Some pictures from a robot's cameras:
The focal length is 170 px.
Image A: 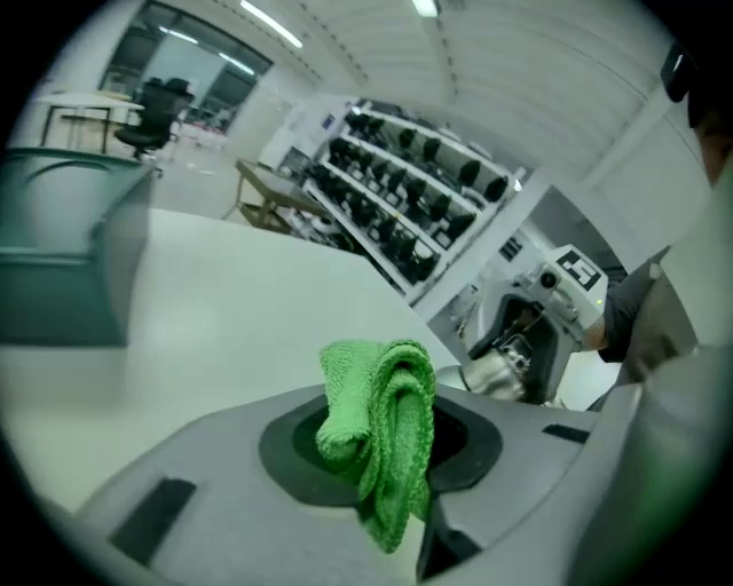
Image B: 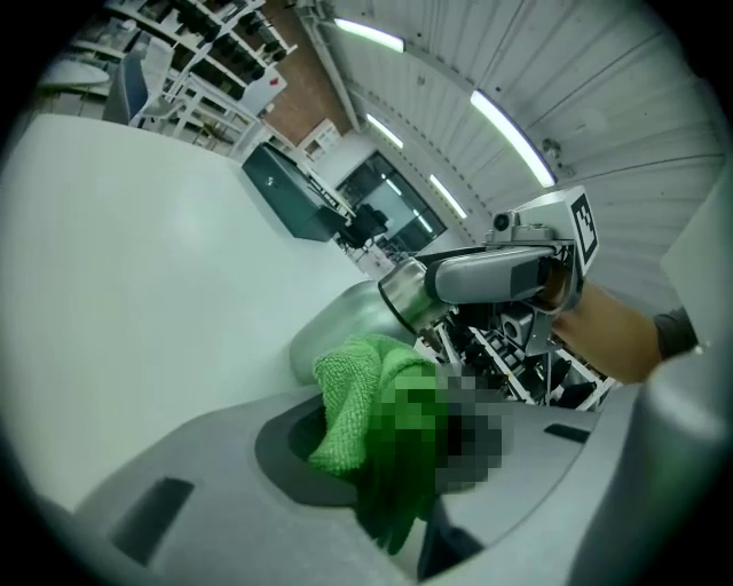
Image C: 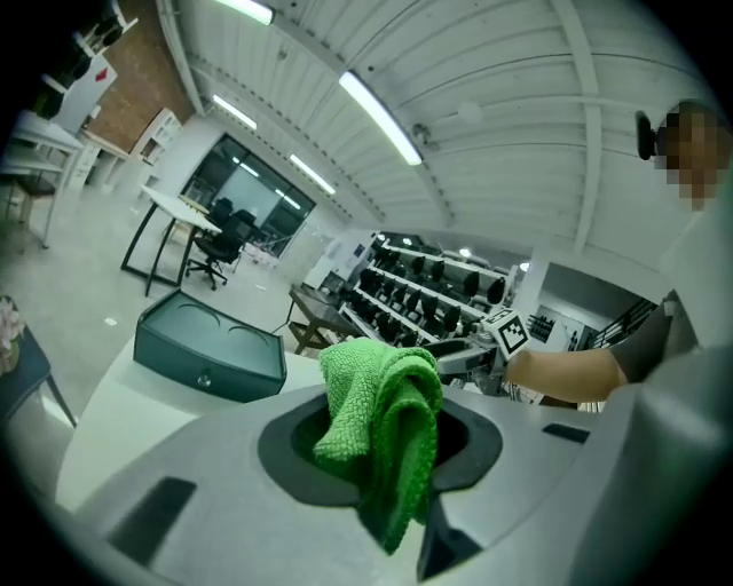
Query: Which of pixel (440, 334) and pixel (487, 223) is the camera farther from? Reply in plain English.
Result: Pixel (487, 223) lies farther out.
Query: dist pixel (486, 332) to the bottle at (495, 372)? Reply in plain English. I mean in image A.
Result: About 0.030 meters, straight-line.
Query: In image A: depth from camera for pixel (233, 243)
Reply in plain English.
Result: 0.200 meters or so.
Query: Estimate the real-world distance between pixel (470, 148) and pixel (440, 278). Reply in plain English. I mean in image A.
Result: Straight line: 1.364 meters.
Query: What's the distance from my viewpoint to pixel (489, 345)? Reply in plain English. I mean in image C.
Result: 0.258 meters.
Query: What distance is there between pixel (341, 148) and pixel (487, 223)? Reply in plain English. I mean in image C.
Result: My estimate is 2.717 meters.
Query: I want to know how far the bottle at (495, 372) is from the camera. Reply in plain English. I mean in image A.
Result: It's roughly 0.099 meters from the lens.
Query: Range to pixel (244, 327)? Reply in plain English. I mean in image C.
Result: Pixel (244, 327) sits about 0.306 meters away.
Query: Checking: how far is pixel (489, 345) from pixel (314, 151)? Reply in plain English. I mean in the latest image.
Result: Estimated: 4.023 meters.
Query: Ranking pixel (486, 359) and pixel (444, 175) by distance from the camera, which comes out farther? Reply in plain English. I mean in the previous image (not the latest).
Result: Pixel (444, 175) sits farther back.
